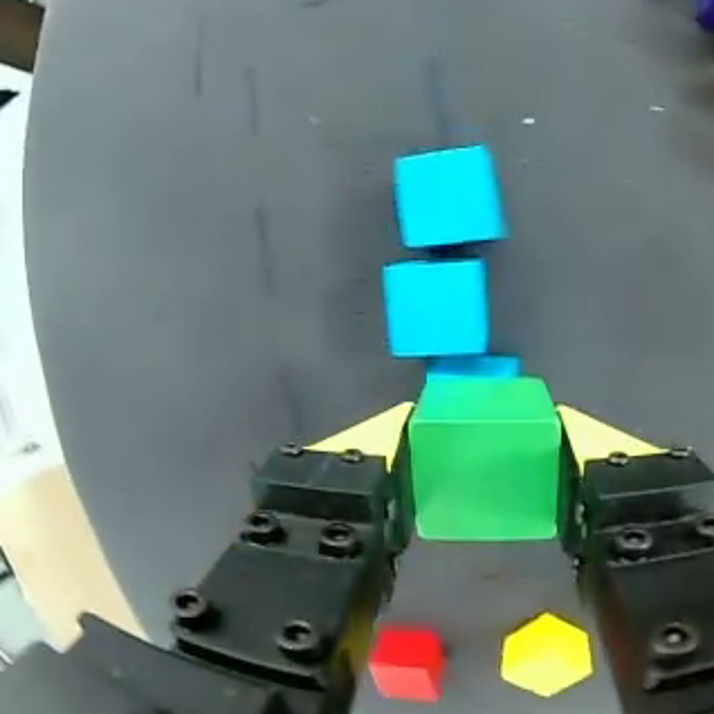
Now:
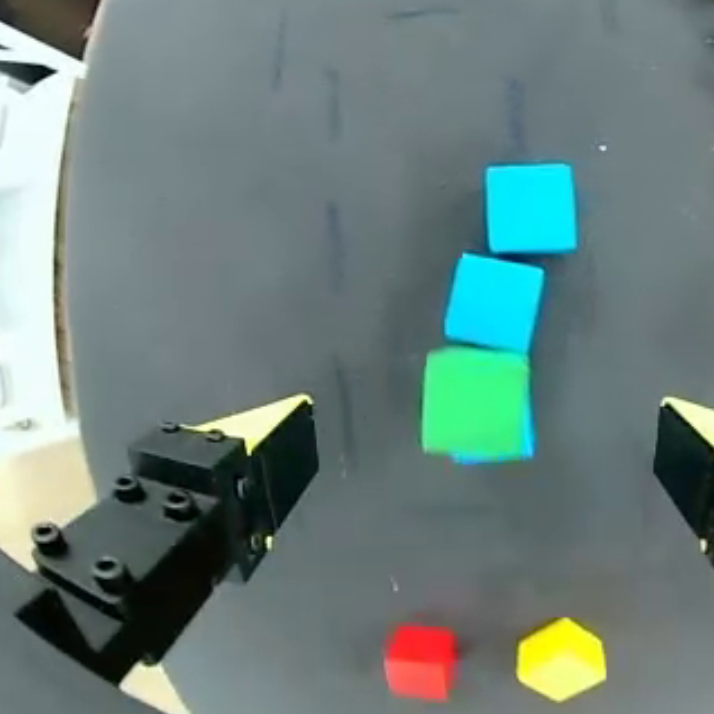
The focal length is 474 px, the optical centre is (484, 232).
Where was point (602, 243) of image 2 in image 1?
[542, 223]
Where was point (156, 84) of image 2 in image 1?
[89, 104]
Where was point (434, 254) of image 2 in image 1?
[366, 250]
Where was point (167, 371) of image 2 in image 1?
[129, 392]
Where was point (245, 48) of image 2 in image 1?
[167, 57]
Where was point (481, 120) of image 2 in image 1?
[400, 104]
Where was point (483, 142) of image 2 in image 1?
[405, 127]
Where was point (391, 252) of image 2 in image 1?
[321, 252]
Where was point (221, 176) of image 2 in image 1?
[154, 191]
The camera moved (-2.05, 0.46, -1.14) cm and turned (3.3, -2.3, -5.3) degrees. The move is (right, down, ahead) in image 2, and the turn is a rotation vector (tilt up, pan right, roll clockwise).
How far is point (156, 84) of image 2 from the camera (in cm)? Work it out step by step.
Match in image 1: (89, 104)
Lens distortion: too large to triangulate
Depth ≈ 22.1 cm
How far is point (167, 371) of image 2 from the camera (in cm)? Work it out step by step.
Match in image 1: (129, 392)
Lens distortion: too large to triangulate
Depth ≈ 20.4 cm
